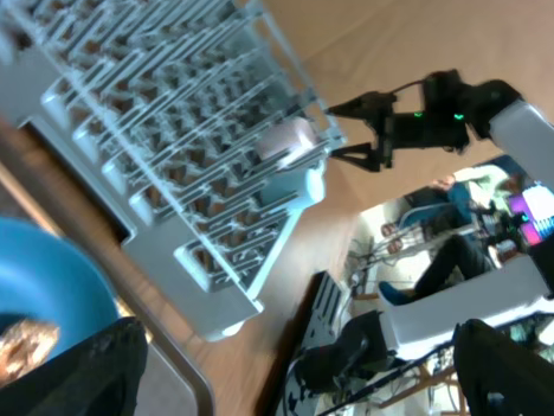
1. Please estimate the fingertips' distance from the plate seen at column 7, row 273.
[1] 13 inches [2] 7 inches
1
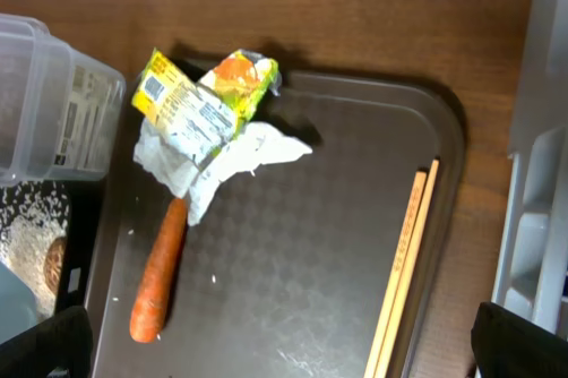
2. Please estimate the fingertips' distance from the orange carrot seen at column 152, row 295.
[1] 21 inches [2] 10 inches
2
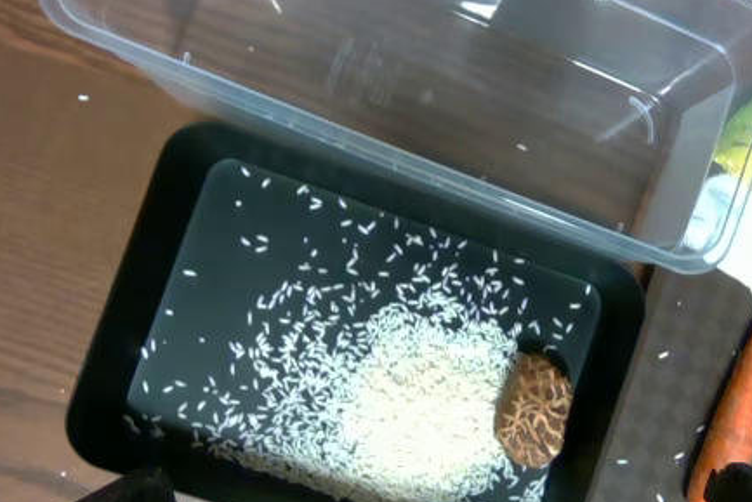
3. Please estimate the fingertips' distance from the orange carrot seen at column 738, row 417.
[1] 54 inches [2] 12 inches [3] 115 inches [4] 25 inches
2
